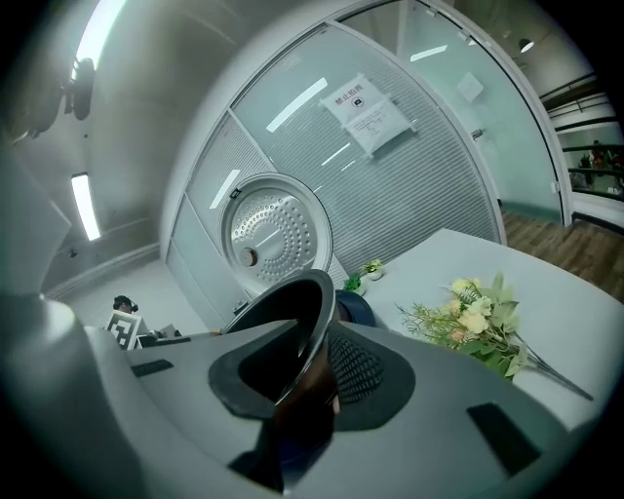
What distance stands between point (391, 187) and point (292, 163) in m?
0.645

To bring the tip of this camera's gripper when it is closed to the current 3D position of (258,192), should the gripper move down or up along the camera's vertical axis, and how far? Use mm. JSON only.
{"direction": "up", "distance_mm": 165}

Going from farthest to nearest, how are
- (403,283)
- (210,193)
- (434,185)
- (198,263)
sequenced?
(198,263)
(210,193)
(434,185)
(403,283)

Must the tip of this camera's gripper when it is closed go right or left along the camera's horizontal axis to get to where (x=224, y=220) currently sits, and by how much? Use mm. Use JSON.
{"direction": "left", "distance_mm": 187}

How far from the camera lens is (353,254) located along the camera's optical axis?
0.967 meters

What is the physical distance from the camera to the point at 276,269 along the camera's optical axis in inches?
11.95

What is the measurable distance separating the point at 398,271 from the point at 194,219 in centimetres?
203.3

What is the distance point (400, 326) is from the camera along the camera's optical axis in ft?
1.000

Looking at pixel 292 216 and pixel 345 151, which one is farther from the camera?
pixel 345 151

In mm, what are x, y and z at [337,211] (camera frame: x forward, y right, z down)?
(909, 184, -231)

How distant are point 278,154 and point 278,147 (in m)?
0.049

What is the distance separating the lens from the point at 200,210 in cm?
139.2

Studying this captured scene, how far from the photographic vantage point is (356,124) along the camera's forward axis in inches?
26.37

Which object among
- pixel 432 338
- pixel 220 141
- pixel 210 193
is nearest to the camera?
pixel 432 338

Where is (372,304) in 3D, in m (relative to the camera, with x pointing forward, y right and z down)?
(0.455, 0.217, 0.191)

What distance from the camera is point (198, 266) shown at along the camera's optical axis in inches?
70.54

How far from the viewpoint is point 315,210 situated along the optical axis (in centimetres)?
24.4

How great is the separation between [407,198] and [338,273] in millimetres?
663

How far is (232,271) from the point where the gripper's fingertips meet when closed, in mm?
286

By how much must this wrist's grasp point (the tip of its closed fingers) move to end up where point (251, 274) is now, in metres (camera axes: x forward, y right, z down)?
(0.221, -0.129, 0.008)

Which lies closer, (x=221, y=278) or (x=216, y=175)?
(x=216, y=175)

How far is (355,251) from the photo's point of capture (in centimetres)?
95.6

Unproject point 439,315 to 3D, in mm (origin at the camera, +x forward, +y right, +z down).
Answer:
(178, 211, 109)

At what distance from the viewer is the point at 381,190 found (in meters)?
0.771

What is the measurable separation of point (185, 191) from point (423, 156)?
2292mm

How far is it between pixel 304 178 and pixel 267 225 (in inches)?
29.20

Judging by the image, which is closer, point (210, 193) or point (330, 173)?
point (330, 173)
